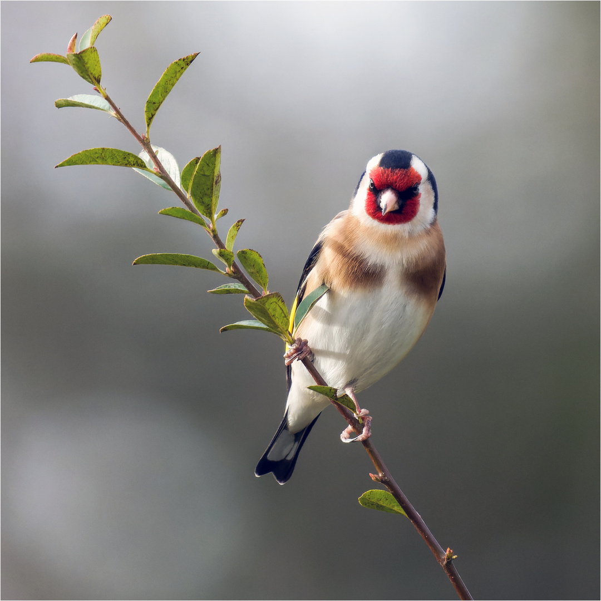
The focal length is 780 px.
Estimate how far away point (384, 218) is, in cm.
39.1
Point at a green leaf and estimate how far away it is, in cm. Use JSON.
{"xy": [104, 158], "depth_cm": 26.6}
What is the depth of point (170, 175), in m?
0.275
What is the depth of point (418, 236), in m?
0.400
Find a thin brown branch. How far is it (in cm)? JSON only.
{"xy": [181, 195], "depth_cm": 27.1}
